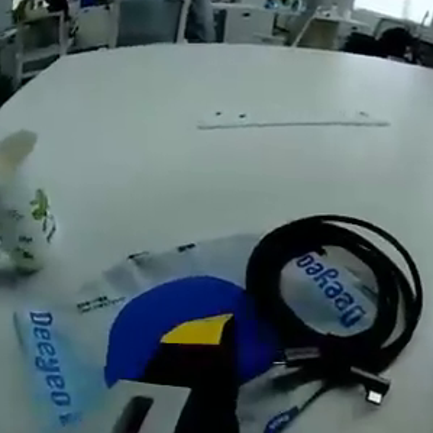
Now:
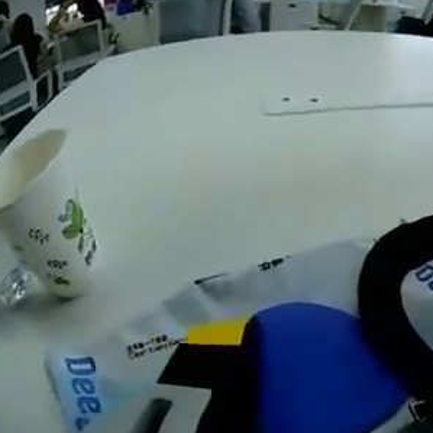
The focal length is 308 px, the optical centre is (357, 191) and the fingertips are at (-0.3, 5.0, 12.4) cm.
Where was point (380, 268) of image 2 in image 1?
[265, 255]
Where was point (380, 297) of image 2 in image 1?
[262, 275]
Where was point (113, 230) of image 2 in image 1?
[69, 214]
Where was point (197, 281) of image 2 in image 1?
[130, 256]
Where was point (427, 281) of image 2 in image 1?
[305, 267]
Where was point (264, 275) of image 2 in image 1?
[180, 255]
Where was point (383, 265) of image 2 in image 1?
[268, 253]
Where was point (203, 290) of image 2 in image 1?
[135, 263]
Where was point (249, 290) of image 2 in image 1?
[169, 265]
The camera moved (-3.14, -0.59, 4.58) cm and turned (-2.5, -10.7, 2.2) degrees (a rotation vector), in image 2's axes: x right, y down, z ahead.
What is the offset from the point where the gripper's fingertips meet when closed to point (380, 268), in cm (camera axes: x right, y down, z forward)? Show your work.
Match in image 1: (265, 255)
Lens distortion: too large to triangulate
Estimated depth ≈ 15.0 cm
Right of the camera = (x - centre x) * depth / focal length = (380 - 357) * 15.0 / 308 = 1.1 cm
Down from the camera = (y - centre y) * depth / focal length = (268 - 191) * 15.0 / 308 = 3.8 cm
From the fingertips = (right, down, depth) - fingertips = (1.1, 3.8, 15.0) - (-0.3, 5.0, 12.4) = (1.4, -1.2, 2.6) cm
If I closed now, would that point be between the fingertips? no
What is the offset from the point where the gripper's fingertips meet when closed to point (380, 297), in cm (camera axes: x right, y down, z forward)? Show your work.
Match in image 1: (262, 275)
Lens distortion: too large to triangulate
Estimated depth ≈ 13.6 cm
Right of the camera ≈ 1.0 cm
Down from the camera ≈ 4.9 cm
From the fingertips = (right, down, depth) - fingertips = (1.0, 4.9, 13.6) - (-0.3, 5.0, 12.4) = (1.3, -0.1, 1.2) cm
If I closed now, would that point be between the fingertips? maybe
